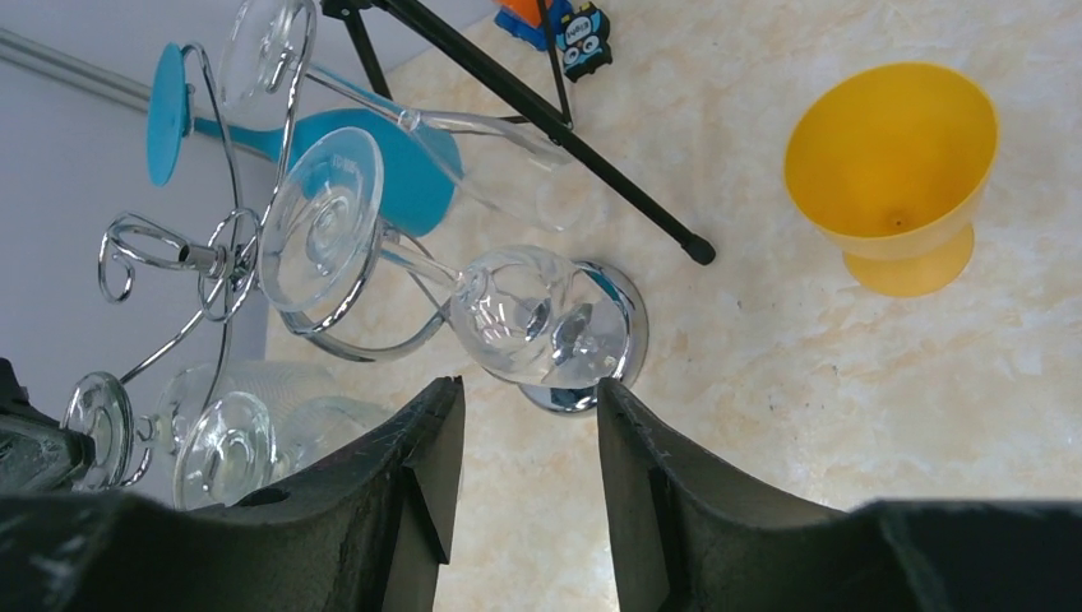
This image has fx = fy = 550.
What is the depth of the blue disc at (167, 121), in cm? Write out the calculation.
Physical size ≈ 7.3 cm
Edges: (167, 45), (167, 181)
Apparent size = 181 - 45 = 136 px
Distance from the camera = focal length × physical size / apparent size = 550 × 7.3 / 136 = 29.5 cm
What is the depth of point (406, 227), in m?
0.388
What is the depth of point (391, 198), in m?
0.370
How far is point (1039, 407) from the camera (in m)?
0.323
